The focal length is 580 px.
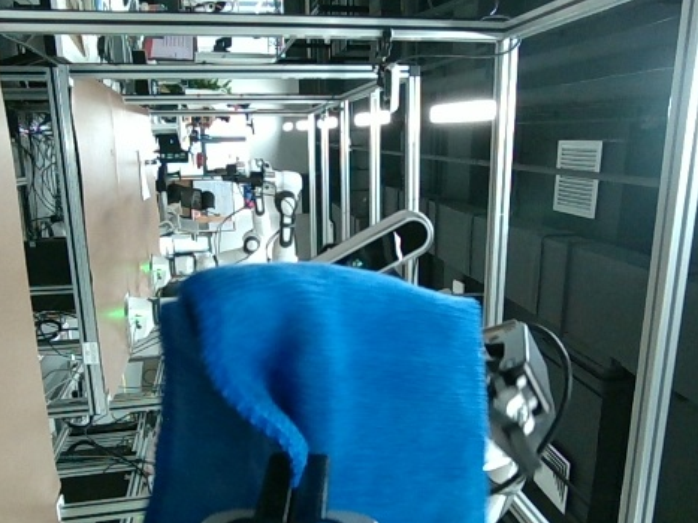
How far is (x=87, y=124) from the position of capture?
1.99 meters

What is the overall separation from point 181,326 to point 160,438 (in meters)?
0.03

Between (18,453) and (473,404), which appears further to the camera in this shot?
(18,453)

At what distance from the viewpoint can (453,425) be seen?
167mm

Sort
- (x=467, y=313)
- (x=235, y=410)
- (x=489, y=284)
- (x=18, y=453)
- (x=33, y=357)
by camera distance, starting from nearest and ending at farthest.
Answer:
(x=235, y=410) < (x=467, y=313) < (x=18, y=453) < (x=33, y=357) < (x=489, y=284)

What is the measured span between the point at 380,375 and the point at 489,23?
1.32 meters

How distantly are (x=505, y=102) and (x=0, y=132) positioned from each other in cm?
111.8

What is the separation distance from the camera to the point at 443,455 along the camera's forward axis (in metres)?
0.16

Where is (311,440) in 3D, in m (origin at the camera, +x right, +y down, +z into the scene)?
(-0.010, 0.048, 0.152)

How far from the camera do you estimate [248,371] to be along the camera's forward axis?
150 millimetres

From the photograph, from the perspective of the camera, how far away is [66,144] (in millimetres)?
1788

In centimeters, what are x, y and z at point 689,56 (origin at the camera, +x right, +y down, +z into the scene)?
(47.9, -28.8, 83.6)

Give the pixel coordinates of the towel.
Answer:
(346, 372)

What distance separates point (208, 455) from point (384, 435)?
0.161 ft

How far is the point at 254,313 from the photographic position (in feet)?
0.51

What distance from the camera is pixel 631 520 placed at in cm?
97.8

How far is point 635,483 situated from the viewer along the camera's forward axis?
965mm

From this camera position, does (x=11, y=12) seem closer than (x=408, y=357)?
No
